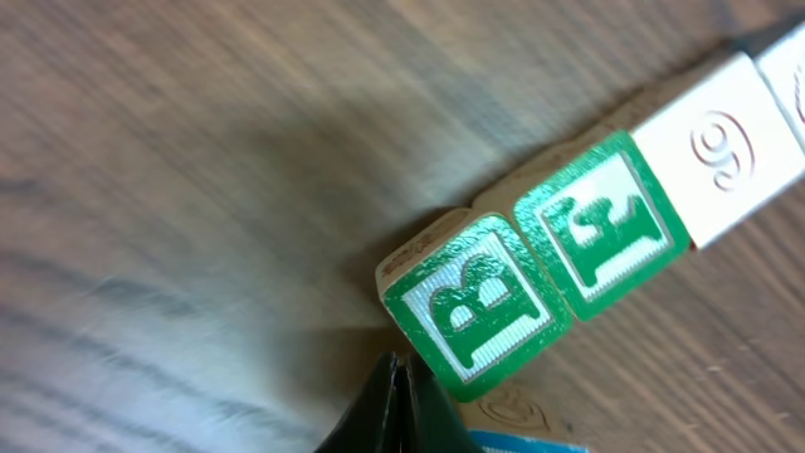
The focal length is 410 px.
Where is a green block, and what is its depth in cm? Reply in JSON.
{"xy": [596, 219], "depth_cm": 8.3}
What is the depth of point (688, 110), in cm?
8.2
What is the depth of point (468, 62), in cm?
10.8
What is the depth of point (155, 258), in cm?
10.5
